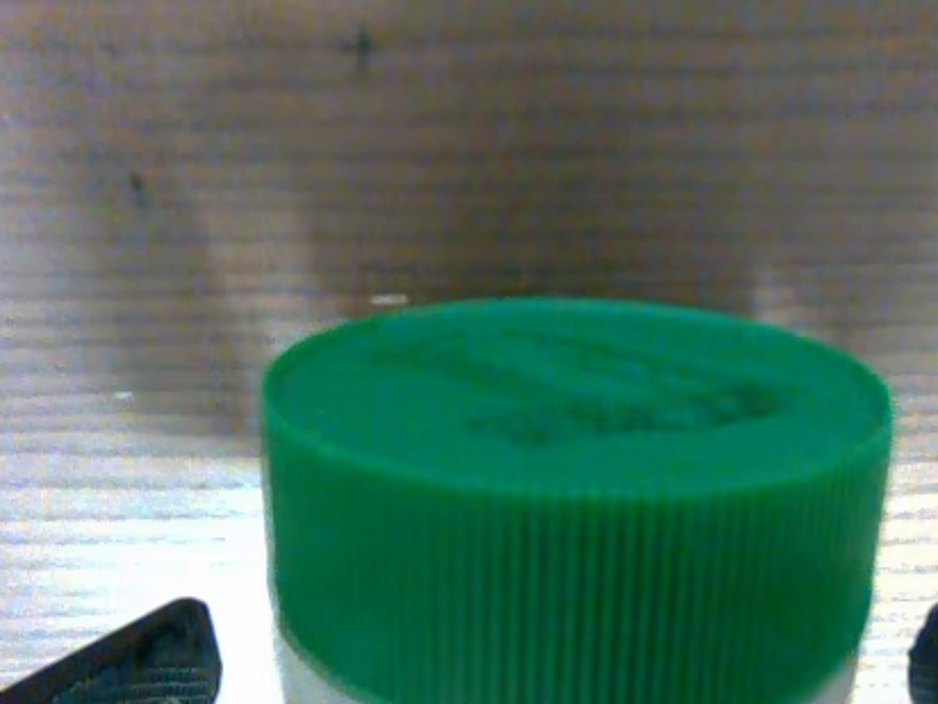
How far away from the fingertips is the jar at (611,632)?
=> 28 millimeters.
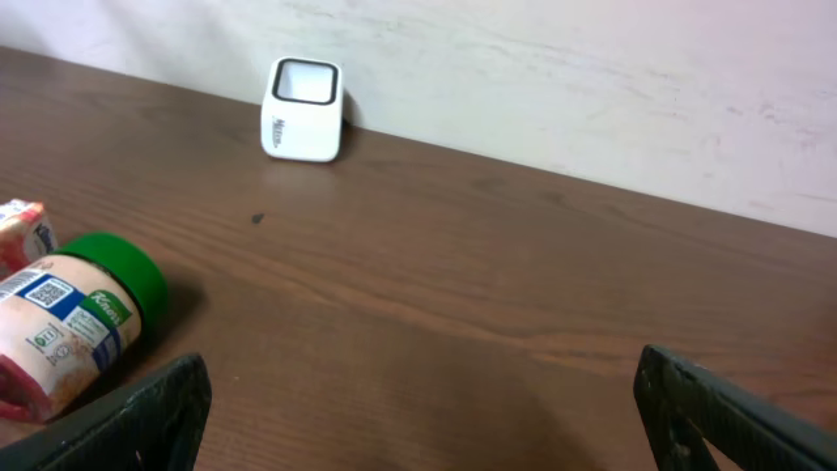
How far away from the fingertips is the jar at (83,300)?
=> 202 millimeters.
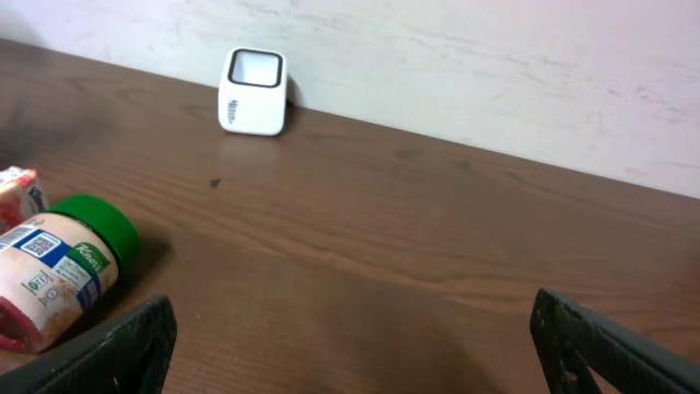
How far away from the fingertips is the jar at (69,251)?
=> 202 millimeters.
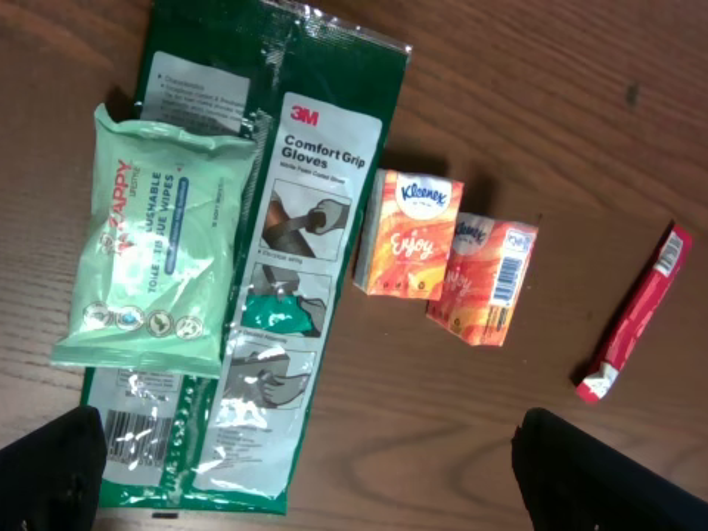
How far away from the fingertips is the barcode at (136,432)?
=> 212 millimeters.
